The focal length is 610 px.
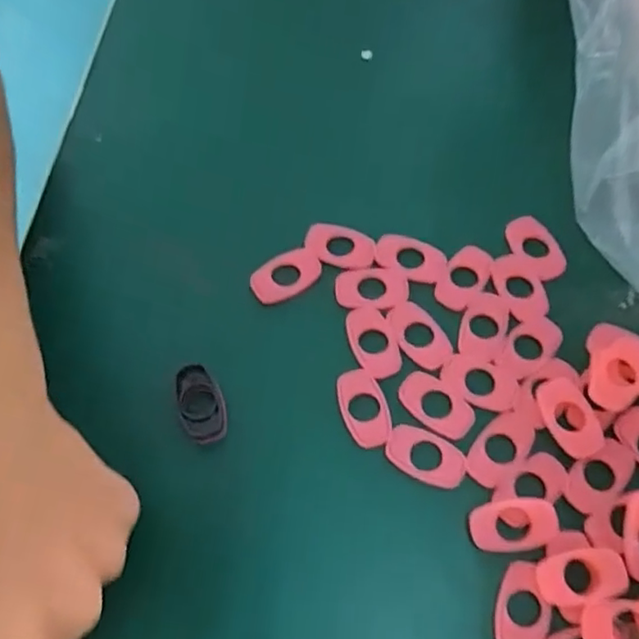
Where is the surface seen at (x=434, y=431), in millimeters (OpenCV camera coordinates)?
(47, 46, 249)

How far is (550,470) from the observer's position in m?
0.240

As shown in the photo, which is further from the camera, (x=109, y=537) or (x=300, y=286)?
(x=300, y=286)

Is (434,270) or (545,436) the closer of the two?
(545,436)

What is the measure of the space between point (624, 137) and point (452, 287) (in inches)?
3.83

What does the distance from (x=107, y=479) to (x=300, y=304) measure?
0.379 feet

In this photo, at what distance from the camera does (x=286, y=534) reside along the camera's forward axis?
0.270m

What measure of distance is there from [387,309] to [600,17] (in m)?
0.150

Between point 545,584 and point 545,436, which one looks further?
point 545,436

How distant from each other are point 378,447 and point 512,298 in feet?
0.299

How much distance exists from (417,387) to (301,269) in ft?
0.251

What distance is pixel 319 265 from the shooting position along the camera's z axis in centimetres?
28.5

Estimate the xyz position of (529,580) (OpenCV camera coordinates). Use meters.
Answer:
(0.078, 0.098, 0.222)

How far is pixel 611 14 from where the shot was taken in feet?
0.878

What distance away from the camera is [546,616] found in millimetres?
217

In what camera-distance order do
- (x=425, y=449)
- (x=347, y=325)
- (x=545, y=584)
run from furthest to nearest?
(x=347, y=325)
(x=425, y=449)
(x=545, y=584)

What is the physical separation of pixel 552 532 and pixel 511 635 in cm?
4.1

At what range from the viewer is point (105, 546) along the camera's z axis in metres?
0.192

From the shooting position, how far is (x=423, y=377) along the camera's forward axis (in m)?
0.259

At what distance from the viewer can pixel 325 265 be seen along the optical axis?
11.24 inches

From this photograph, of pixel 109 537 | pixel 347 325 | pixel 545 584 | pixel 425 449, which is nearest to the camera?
pixel 109 537

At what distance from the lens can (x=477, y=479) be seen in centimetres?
24.1

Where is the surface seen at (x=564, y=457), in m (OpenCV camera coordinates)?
(0.098, 0.056, 0.242)
